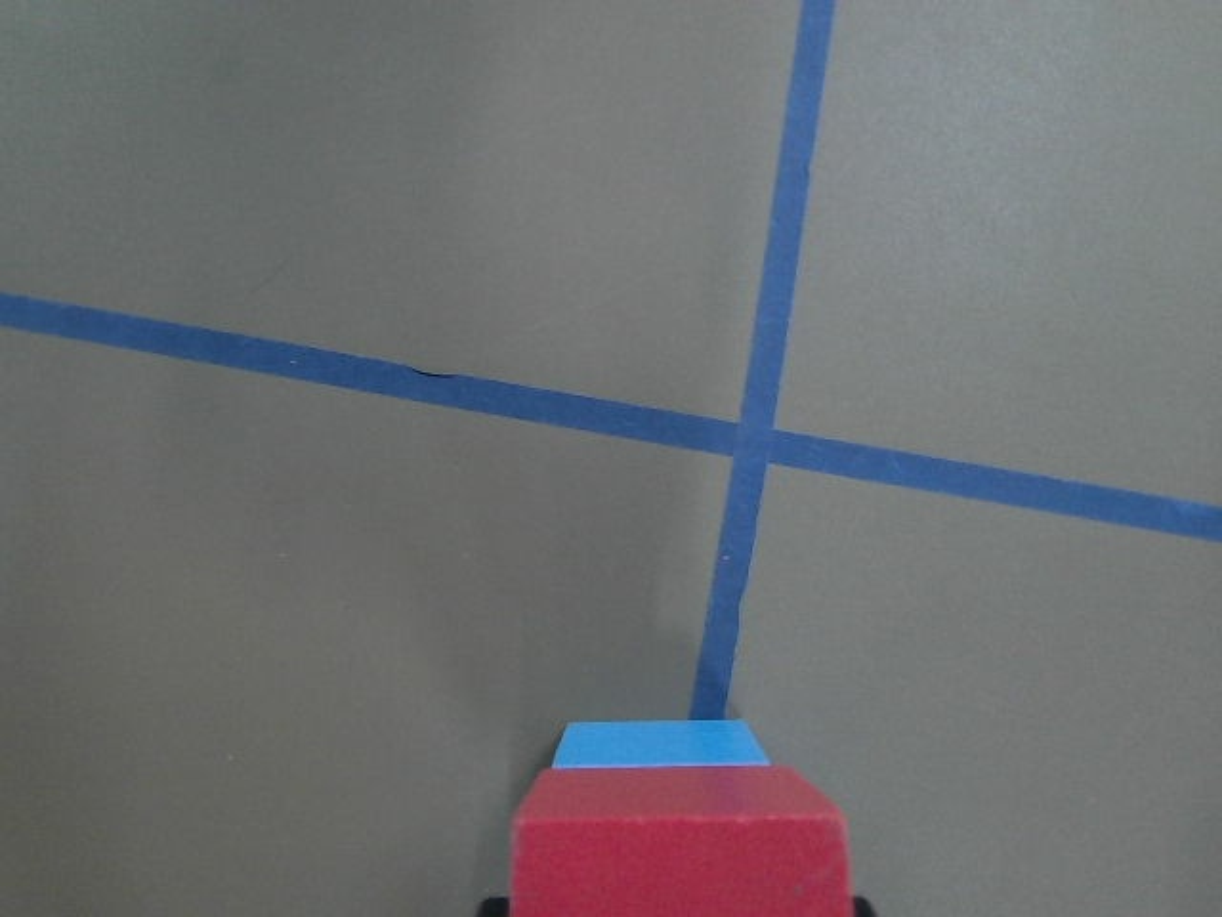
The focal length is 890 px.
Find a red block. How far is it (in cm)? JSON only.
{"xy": [617, 841], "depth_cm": 14.1}
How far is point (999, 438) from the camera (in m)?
0.255
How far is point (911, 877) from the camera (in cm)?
24.5
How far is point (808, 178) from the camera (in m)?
0.263
